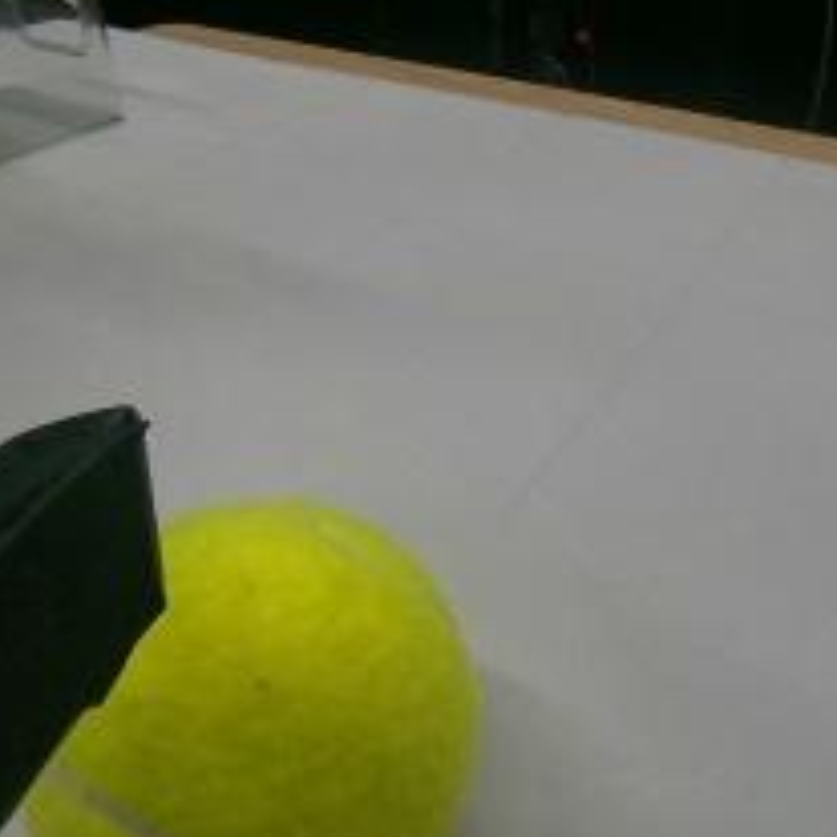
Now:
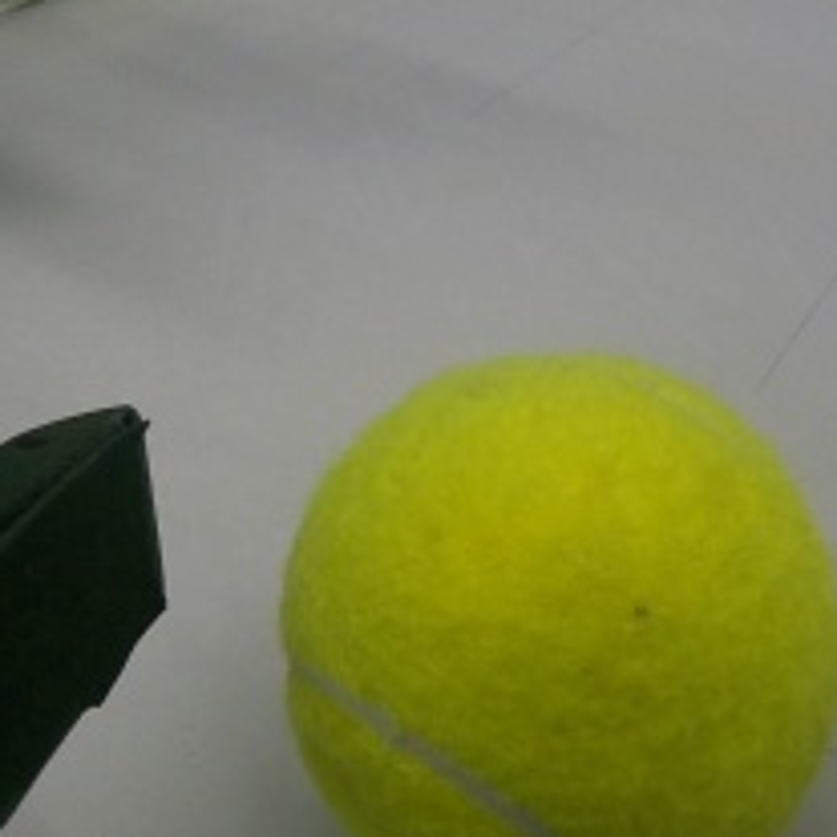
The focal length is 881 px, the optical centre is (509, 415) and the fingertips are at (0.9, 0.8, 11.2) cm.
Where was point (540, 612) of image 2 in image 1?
[187, 688]
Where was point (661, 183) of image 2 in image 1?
[438, 349]
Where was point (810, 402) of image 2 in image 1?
[541, 532]
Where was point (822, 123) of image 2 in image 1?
[582, 296]
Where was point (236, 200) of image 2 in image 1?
[60, 371]
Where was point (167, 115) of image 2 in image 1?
[8, 298]
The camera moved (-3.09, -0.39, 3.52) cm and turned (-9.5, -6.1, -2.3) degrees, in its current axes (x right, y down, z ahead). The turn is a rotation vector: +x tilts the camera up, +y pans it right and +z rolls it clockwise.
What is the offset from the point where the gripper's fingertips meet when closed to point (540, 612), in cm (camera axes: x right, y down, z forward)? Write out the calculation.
Match in image 1: (187, 688)
Lens distortion: small
Without the rotation = (187, 688) rotated by (9.5, 6.1, 2.3) degrees = (292, 518)
Disparity in x = 292 - 540 = -248 px
Pixels from centre = 292 - 509 = -217 px
Depth = (focal length · move right - pixels from centre · move ahead) / disparity = (881 · (-3.09) - (-217) · 3.52) / (-248) = (-2722.29 - (-763.84)) / (-248) = -1958.45 / (-248) = 7.9 cm
Right of the camera = (x - centre x) · depth / focal length = (540 - 509) · 7.9 / 881 = 0.3 cm
Down from the camera = (y - centre y) · depth / focal length = (612 - 415) · 7.9 / 881 = 1.8 cm
From the fingertips = (right, down, depth) - fingertips = (0.3, 1.8, 7.9) - (0.9, 0.8, 11.2) = (-0.6, 1.0, -3.3) cm
Would closing now pinch that exact spot? maybe
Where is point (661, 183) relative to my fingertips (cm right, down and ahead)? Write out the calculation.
Match in image 1: (438, 349)
Lens distortion: small
Without the rotation = (438, 349) rotated by (9.5, 6.1, 2.3) degrees = (537, 198)
Disparity in x = 537 - 661 = -124 px
Pixels from centre = 537 - 509 = 28 px
Depth = (focal length · move right - pixels from centre · move ahead) / disparity = (881 · (-3.09) - 28 · 3.52) / (-124) = (-2722.29 - 98.56) / (-124) = -2820.85 / (-124) = 22.7 cm
Right of the camera = (x - centre x) · depth / focal length = (661 - 509) · 22.7 / 881 = 3.9 cm
Down from the camera = (y - centre y) · depth / focal length = (183 - 415) · 22.7 / 881 = -6.0 cm
From the fingertips = (right, down, depth) - fingertips = (3.9, -6.0, 22.7) - (0.9, 0.8, 11.2) = (3.0, -6.8, 11.5) cm
Would closing now pinch that exact spot? no
